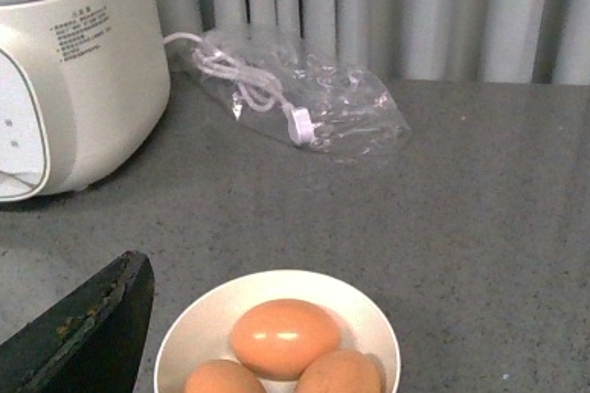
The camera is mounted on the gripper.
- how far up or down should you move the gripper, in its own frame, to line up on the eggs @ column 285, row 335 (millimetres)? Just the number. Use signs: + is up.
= -179
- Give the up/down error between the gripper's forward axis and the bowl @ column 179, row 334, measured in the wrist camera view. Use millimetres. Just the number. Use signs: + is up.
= -174
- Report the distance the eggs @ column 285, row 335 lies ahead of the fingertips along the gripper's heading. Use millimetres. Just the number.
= 146
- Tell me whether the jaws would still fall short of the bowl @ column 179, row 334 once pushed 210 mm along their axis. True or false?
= False.
